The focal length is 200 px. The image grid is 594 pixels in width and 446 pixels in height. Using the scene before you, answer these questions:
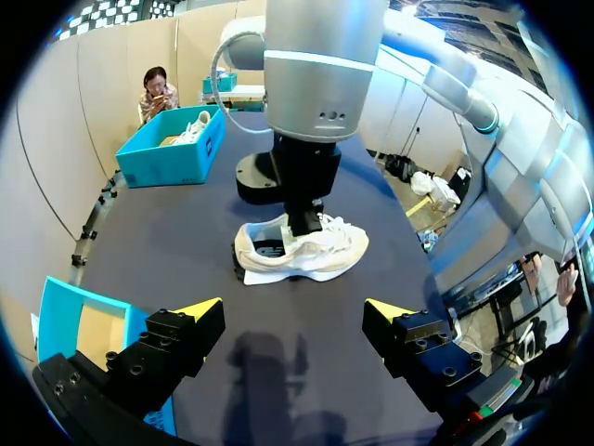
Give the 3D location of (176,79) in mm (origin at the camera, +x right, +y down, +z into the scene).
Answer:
(-1591, -1993, 1701)

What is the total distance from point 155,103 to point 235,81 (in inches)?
35.91

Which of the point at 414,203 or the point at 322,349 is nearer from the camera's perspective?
the point at 322,349

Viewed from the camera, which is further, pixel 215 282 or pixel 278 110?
pixel 215 282

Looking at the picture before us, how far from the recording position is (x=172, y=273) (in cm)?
35.3

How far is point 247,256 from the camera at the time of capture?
1.045ft

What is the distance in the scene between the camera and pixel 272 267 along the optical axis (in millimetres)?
328

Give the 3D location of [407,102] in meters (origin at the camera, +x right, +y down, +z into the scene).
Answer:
(1.334, -1.479, 1.689)

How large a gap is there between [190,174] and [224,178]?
106 millimetres

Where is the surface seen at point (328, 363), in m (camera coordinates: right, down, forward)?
(0.060, 0.248, 0.293)

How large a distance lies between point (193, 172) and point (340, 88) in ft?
1.651

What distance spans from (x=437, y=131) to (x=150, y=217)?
294.7 centimetres

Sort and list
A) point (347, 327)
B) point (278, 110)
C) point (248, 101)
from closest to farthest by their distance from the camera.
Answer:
point (278, 110), point (347, 327), point (248, 101)

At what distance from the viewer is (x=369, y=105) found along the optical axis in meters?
1.841

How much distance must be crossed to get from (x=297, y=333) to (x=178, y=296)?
0.244 metres

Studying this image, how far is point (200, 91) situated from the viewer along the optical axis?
1404mm

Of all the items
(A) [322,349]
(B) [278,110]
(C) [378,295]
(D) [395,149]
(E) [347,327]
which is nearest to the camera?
(B) [278,110]

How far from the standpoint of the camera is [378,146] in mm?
2248

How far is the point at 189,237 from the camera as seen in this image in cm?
41.7

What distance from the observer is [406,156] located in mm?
2223

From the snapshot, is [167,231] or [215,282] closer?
[215,282]

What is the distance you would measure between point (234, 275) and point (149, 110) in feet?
5.286

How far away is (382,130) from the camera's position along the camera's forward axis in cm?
205.9
